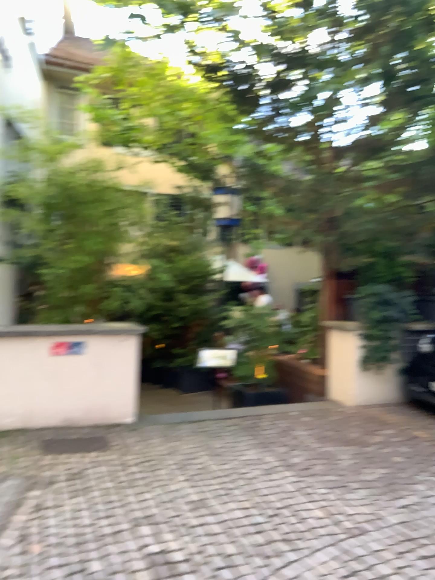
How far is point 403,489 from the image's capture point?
3.50 meters

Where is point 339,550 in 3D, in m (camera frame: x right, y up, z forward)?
(0.67, -1.46, 2.66)

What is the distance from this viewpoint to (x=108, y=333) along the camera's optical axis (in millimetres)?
4566

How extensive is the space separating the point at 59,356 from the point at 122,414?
32.2 inches

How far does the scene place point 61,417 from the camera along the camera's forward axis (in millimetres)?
4410

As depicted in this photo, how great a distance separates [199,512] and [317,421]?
2.24 meters

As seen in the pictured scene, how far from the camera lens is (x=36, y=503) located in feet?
9.59

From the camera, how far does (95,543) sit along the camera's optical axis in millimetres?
2543

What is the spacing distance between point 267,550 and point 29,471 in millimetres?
1735

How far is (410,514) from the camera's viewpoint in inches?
123

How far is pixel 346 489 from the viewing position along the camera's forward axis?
3436 mm

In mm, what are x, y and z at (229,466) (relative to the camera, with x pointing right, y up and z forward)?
(93, -1383, 3689)

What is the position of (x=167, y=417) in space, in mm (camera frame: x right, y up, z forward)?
(-478, -1301, 4770)

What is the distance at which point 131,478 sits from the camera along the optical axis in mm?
3375

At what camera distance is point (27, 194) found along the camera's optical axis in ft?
15.4
